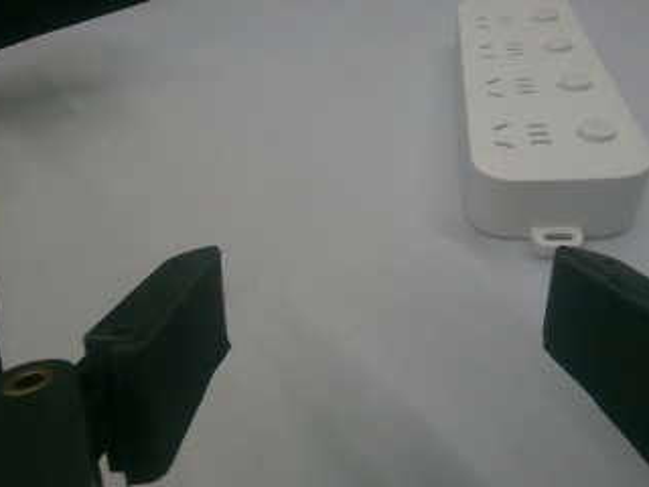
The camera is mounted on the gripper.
**Is the point at (647, 297) nearer to the point the photo was taken from than the power strip at pixel (546, 112)? Write 1 for yes and 0 for no.**
1

**How far back is the point at (357, 258) relative to the point at (603, 382), as seen by the camera?**
0.111 metres

**Does the point at (526, 461) lie beyond 0.05 metres of the camera? Write 1 for yes and 0 for no.**
1

**Work out which of the point at (63, 276) and the point at (224, 457) is closer to the camera.**
the point at (224, 457)

**What depth would a depth sensor at the camera report for the point at (623, 116)?**
0.178 metres

**What's the distance between the point at (526, 461) and the power strip at pixel (546, 112)?**
0.140 metres

**Estimate the distance that separates the point at (603, 382) and the point at (647, 297).**
0.018 metres

